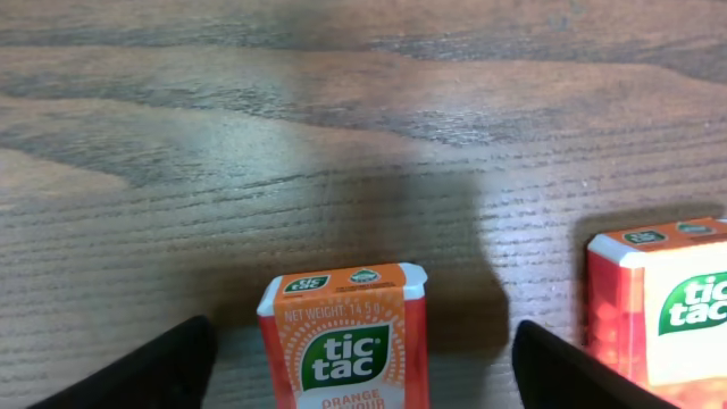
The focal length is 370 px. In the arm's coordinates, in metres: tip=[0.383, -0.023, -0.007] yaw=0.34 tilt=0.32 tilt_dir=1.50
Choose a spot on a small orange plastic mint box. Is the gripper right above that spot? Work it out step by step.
Small orange plastic mint box: pixel (344, 334)
Where the gripper would land: (356, 341)
Error right in the picture ≈ -0.003 m
Error up in the picture ≈ 0.009 m
Picture right, in the arm's axes = (cos(yaw), sin(yaw)) = (cos(0.34), sin(0.34)) = (0.943, 0.333)
Picture up, in the arm's axes = (-sin(yaw), cos(yaw)) = (-0.333, 0.943)
Move = error right × picture right + error up × picture up = -0.003 × (0.943, 0.333) + 0.009 × (-0.333, 0.943) = (-0.006, 0.007) m
New position = tip + move = (0.383, -0.023) + (-0.006, 0.007) = (0.377, -0.016) m
Length of the move = √((-0.006)² + 0.007²) = 0.009 m
Lined up (within 0.02 m)? 0.009 < 0.02, so yes
